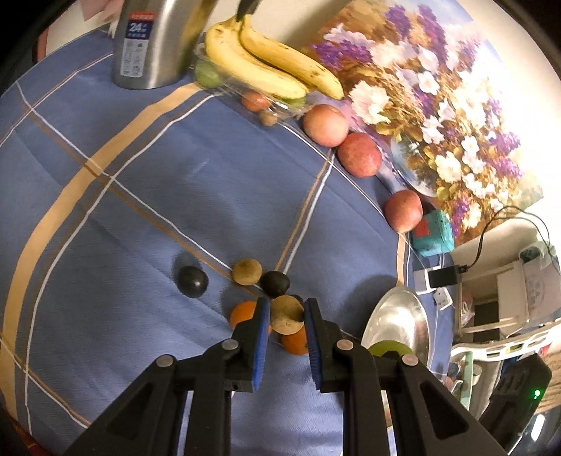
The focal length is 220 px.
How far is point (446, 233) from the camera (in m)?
0.343
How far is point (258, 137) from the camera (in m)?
0.251
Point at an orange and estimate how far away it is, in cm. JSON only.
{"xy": [295, 342], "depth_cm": 18.2}
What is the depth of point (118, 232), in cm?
14.5
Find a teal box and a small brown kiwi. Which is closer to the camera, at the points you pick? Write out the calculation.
Teal box: at (431, 236), depth ≈ 36.0 cm
Small brown kiwi: at (246, 273), depth ≈ 18.3 cm
Compare the depths: 18.3 < 36.0
Answer: small brown kiwi
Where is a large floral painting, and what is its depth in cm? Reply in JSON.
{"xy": [421, 108], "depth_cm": 25.3}
